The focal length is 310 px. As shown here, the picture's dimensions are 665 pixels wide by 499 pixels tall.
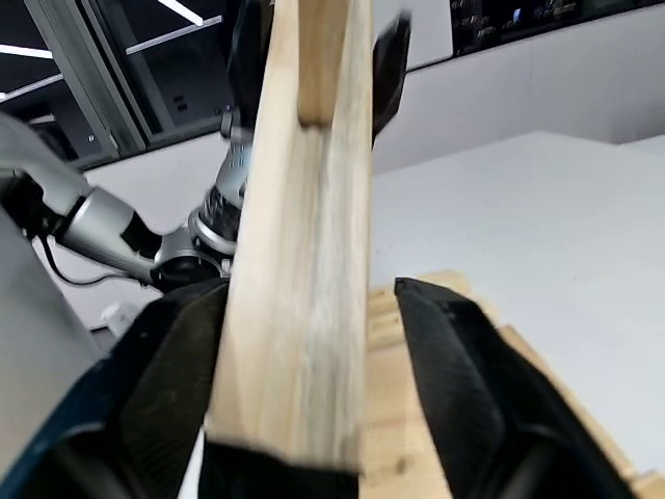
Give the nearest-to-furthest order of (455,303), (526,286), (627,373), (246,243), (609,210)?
1. (455,303)
2. (246,243)
3. (627,373)
4. (526,286)
5. (609,210)

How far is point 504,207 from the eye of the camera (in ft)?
1.735

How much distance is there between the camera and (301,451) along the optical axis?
0.261 feet

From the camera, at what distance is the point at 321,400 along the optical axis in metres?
0.083

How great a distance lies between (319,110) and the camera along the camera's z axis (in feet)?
0.353

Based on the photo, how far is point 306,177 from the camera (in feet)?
0.358

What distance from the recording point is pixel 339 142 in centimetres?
11.3

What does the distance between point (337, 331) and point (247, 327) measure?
2.6cm

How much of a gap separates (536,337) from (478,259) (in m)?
0.149

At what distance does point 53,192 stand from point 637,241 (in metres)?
0.637

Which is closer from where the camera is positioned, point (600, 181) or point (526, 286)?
point (526, 286)

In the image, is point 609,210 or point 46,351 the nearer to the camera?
point 46,351

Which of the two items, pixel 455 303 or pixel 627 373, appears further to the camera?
pixel 627 373

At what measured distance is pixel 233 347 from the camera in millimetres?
89

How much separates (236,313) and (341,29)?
0.085 meters

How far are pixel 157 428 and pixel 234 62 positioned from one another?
14.2cm

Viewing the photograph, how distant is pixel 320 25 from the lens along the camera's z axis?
8.4cm

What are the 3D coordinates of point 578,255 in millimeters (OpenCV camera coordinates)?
(305, -14, 379)

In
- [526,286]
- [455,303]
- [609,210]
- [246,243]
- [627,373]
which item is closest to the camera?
[455,303]

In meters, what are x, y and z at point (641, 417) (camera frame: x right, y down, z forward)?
(0.222, 0.105, 0.216)

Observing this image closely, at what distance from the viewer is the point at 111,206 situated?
0.337 meters

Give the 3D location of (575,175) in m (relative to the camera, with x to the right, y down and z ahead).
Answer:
(0.444, -0.163, 0.559)

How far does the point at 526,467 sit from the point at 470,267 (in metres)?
0.399
